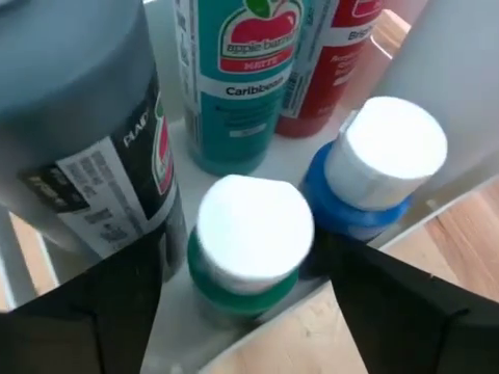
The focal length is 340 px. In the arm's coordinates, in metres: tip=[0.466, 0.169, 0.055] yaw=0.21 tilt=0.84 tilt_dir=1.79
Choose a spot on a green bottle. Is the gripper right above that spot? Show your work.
Green bottle: at (248, 249)
Going straight down, the gripper lands at: (248, 247)
Offset right in the image ≈ -0.003 m
Offset up in the image ≈ -0.012 m
Image right, in the arm's axes = (cos(yaw), sin(yaw)) = (cos(0.21), sin(0.21)) = (0.978, 0.208)
Image up, in the arm's axes = (-sin(yaw), cos(yaw)) = (-0.208, 0.978)
Move = offset right × image right + offset up × image up = -0.003 × (0.978, 0.208) + (-0.012) × (-0.208, 0.978) = (0.000, -0.012) m
New position = tip + move = (0.466, 0.169) + (0.000, -0.012) = (0.466, 0.157) m
Length of the move = √(0.000² + (-0.012)²) = 0.012 m
Lined up (within 0.02 m)? 0.012 < 0.02, so yes
